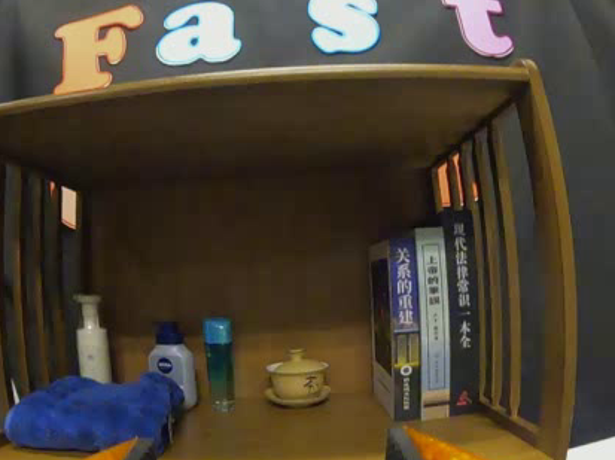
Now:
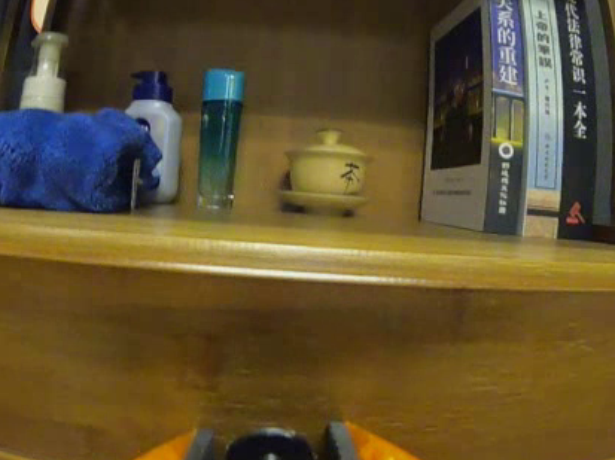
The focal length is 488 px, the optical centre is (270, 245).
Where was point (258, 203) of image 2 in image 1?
[253, 398]
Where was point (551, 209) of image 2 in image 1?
[443, 400]
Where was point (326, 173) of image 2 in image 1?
[295, 385]
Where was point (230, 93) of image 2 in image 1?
[223, 337]
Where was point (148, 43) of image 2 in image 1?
[158, 279]
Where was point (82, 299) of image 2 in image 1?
out of view
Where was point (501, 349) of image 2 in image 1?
out of view
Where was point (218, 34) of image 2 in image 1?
[208, 269]
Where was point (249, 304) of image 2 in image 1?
out of view
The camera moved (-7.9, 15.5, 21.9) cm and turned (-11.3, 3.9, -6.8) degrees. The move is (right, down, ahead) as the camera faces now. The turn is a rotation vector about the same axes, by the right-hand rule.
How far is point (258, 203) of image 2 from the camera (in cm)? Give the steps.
In image 1: (253, 398)
Lens distortion: too large to triangulate
Depth by eye: about 52.0 cm
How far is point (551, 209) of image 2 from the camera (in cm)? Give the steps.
In image 1: (443, 400)
Lens distortion: too large to triangulate
Depth by eye: about 34.6 cm
